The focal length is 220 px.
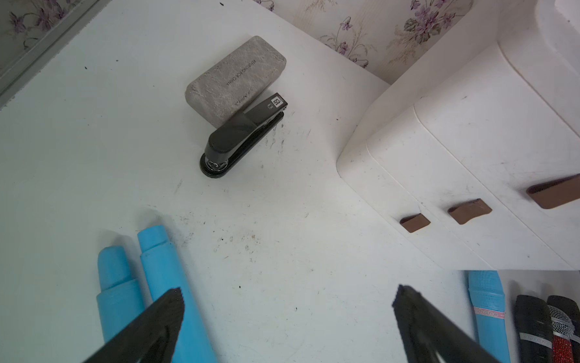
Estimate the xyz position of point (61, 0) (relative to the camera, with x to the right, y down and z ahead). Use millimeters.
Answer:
(-332, -247, 312)

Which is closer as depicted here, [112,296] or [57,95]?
[112,296]

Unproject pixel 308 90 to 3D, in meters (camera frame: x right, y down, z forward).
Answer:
(0.033, -0.155, 0.392)

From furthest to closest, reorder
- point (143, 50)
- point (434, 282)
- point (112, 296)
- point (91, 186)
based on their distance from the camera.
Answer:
point (434, 282) → point (143, 50) → point (91, 186) → point (112, 296)

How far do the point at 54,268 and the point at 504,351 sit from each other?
1.882 ft

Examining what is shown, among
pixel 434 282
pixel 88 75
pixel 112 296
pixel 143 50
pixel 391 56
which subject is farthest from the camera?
pixel 391 56

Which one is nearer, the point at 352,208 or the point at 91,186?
the point at 91,186

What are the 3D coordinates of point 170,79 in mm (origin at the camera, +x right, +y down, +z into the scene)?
(-166, -134, 303)

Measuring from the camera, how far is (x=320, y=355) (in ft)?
0.875

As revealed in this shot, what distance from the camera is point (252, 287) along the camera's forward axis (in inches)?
10.35

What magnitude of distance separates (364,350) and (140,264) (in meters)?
0.286

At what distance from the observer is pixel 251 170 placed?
0.306 meters

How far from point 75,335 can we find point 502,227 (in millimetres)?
431

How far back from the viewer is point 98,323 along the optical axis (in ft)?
0.676

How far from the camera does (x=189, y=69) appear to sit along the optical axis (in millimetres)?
318

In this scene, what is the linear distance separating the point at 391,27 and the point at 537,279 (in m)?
0.575

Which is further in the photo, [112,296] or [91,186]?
[91,186]

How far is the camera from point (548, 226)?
0.686 feet

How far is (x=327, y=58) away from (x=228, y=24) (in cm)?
19.6

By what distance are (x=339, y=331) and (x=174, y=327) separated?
0.832ft

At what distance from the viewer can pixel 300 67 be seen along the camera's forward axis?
1.321 ft

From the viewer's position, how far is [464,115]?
178 millimetres

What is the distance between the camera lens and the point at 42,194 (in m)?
0.218
